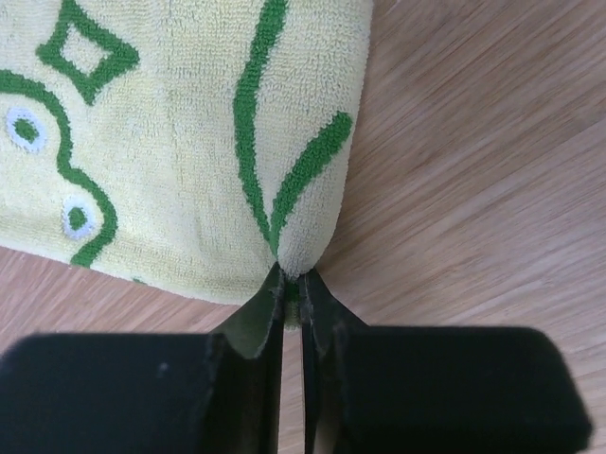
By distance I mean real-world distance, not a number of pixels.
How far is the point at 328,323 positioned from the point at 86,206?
134 mm

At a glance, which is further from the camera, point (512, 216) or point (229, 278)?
point (229, 278)

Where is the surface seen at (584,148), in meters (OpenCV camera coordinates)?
(0.080, -0.023, 0.105)

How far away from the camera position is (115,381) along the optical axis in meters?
0.03

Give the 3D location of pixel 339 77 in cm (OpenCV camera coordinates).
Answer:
(1.1, -4.7, 11.6)

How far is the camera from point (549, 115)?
106 millimetres

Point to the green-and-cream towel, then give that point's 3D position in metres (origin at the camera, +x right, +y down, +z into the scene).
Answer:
[190,142], at (-0.043, -0.033, 0.140)

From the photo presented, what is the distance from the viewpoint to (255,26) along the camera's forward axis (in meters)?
0.12

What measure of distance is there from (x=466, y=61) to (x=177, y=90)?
3.80 inches

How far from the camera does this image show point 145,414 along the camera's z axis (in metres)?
0.03

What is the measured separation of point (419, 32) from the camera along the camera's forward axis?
0.11 meters

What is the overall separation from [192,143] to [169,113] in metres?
0.01

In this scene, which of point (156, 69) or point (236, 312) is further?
point (156, 69)

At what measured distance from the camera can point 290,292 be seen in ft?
0.45

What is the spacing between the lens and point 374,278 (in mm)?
142

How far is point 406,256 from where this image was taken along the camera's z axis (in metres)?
0.14

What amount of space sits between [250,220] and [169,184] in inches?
1.45

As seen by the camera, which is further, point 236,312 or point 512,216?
point 512,216
